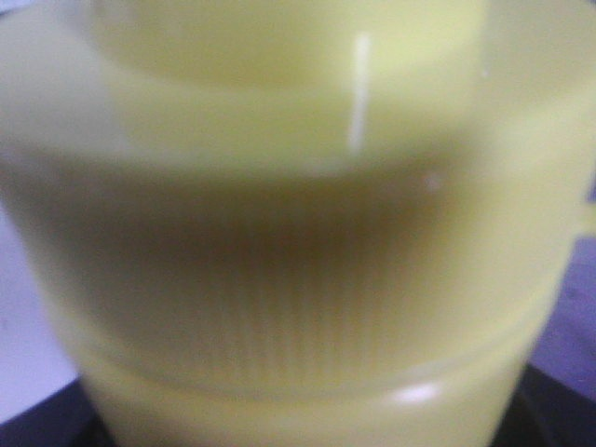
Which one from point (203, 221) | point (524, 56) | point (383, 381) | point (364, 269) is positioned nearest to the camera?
point (383, 381)

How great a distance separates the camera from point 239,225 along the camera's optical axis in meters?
0.27

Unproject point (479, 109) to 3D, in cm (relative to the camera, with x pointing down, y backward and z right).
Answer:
(-8.1, -36.2, 14.4)

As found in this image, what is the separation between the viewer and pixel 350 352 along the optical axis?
0.14 m

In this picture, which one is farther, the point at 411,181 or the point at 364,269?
the point at 411,181

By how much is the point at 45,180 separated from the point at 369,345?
10.13 inches

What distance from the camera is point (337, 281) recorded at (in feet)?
0.46

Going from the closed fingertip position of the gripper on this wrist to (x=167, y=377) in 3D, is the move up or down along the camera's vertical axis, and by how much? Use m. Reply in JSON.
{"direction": "down", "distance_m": 0.020}

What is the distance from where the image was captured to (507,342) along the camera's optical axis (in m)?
0.23

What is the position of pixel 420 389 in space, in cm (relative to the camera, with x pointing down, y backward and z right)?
(2.9, -7.5, 2.0)

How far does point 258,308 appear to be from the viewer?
13.2cm

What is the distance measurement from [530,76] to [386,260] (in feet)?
1.03

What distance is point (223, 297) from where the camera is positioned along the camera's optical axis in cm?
13.9

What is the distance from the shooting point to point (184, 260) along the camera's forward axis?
0.23 meters

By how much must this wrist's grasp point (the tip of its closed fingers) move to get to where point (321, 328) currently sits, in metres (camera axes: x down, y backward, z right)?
(0.001, -0.012, 0.004)

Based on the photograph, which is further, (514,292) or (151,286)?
(514,292)

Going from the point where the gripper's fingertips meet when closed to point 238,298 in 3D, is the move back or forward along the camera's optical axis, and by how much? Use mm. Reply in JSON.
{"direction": "forward", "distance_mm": 21}

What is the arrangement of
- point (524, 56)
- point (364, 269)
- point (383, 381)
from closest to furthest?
point (383, 381) → point (364, 269) → point (524, 56)

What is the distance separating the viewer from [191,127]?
323mm

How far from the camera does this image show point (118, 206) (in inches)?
10.50

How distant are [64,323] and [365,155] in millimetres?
221

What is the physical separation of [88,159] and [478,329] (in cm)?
26.6

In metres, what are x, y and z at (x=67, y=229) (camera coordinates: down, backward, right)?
(0.010, -0.280, -0.138)

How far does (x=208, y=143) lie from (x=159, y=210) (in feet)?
0.27

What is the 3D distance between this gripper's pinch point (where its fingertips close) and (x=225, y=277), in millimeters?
37

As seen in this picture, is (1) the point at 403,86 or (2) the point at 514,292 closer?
(2) the point at 514,292

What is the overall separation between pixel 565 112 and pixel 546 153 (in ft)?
0.13
